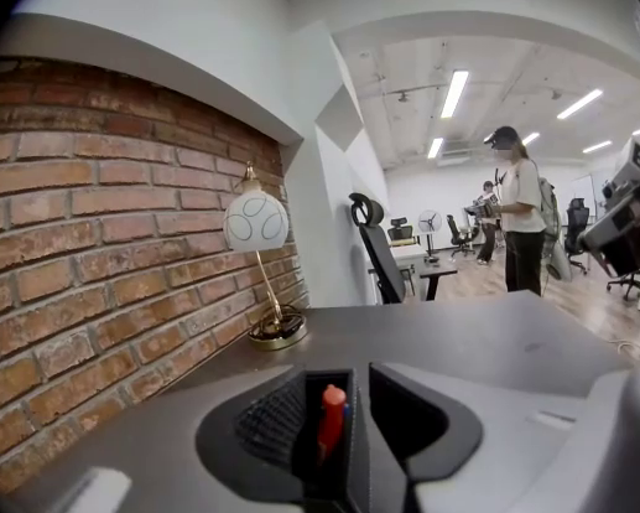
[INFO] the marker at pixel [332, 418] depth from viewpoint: 76 millimeters
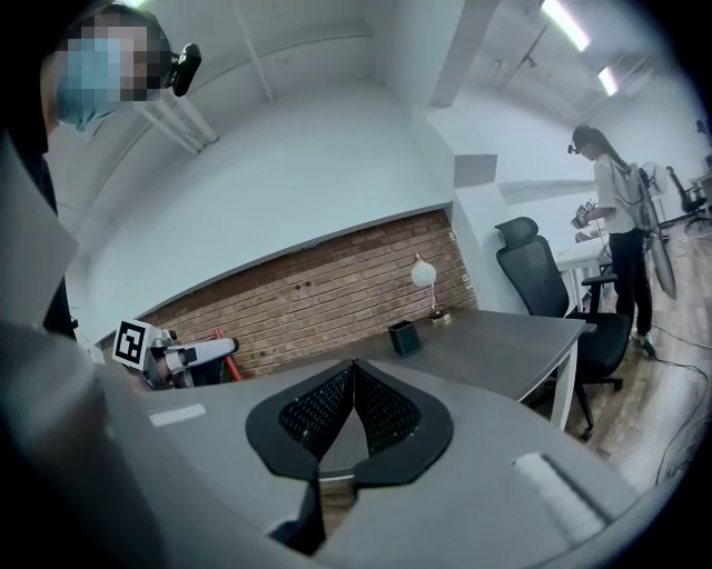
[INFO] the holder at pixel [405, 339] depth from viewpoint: 610 millimeters
